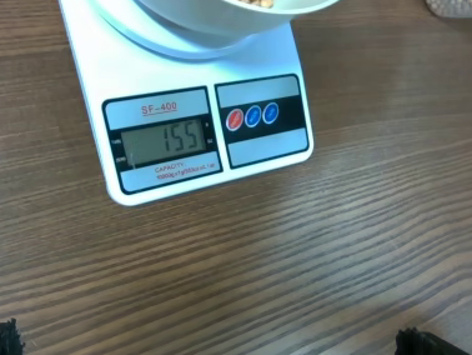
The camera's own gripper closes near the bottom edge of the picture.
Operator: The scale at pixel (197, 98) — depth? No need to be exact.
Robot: ~0.25 metres
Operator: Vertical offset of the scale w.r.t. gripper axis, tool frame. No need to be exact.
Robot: 0.02 metres up
